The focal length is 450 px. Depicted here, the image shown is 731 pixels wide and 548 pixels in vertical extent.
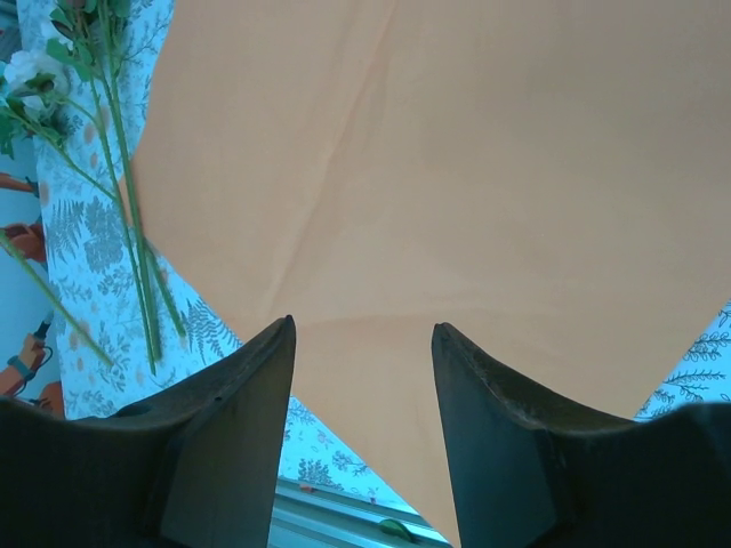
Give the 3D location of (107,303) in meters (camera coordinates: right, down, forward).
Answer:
(-0.356, 0.042, 0.611)

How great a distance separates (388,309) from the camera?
350 millimetres

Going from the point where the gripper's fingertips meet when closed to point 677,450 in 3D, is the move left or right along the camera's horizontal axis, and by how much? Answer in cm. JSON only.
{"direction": "right", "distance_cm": 2.8}

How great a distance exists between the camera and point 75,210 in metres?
0.65

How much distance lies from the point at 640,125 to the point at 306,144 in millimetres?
248

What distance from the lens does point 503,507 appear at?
0.241ft

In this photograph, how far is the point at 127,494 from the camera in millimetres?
54

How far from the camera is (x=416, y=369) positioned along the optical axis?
0.34 m

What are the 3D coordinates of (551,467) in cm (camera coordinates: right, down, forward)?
(2.2, 2.4, 5.4)

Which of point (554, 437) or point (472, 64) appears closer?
point (554, 437)

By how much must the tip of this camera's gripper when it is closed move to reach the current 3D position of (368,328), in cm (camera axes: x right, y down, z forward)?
(0.2, 2.6, 21.3)

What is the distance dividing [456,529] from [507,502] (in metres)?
0.30

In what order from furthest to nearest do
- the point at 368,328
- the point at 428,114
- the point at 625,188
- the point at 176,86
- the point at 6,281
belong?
1. the point at 6,281
2. the point at 176,86
3. the point at 368,328
4. the point at 428,114
5. the point at 625,188

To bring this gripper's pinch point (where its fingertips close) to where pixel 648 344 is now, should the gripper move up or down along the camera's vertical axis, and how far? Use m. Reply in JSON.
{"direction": "down", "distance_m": 0.022}

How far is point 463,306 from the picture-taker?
1.032ft

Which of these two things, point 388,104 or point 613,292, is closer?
point 613,292

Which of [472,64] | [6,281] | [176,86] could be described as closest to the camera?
[472,64]

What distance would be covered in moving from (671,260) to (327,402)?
27.7 centimetres

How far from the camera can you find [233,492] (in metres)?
0.08

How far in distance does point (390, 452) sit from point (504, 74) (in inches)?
11.38

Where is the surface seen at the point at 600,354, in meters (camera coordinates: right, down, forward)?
(0.139, 0.049, 0.266)

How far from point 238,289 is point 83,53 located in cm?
37.9

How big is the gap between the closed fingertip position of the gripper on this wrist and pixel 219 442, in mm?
78

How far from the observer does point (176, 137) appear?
0.49 meters

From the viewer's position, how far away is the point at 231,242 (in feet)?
1.48

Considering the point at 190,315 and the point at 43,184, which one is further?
the point at 43,184

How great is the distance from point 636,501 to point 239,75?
1.524 feet
